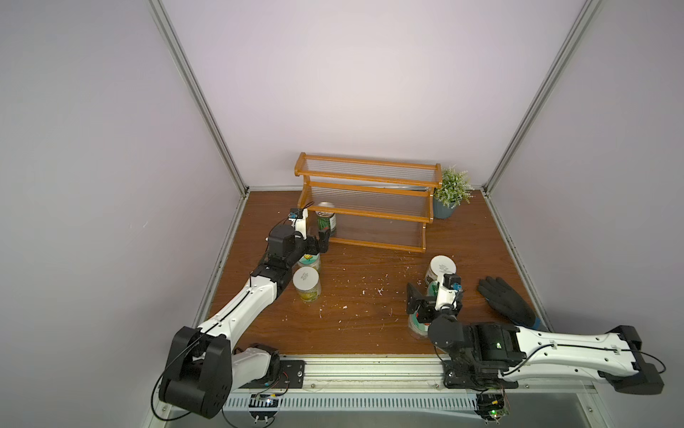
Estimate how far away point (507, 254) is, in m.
1.051
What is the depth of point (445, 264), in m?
0.865
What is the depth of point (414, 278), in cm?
94.6
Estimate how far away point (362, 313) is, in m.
0.863
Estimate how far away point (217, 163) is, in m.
1.085
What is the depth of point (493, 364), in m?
0.498
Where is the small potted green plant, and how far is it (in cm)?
(456, 190), 98.1 cm
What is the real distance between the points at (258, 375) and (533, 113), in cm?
119.7
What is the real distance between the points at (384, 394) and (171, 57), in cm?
117.9
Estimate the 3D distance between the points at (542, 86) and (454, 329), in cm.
88.5
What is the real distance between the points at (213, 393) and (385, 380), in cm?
50.3
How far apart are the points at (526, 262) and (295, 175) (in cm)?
95.3
